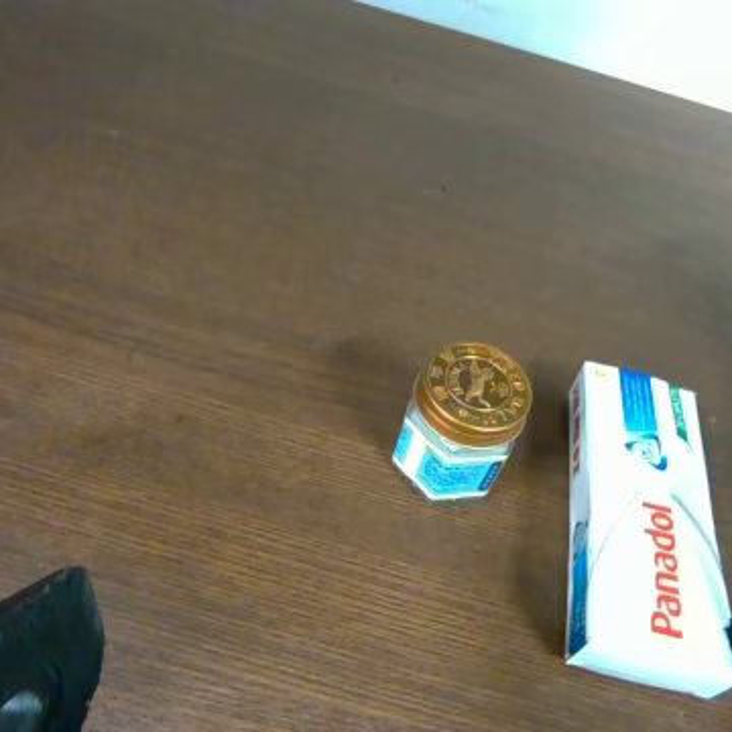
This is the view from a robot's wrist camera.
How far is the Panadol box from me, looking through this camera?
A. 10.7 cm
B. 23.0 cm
B
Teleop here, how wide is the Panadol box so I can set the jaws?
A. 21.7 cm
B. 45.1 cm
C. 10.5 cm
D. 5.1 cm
D
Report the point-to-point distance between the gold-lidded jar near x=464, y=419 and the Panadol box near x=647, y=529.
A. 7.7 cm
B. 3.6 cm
A
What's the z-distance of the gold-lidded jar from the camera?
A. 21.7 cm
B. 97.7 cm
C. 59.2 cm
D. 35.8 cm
A
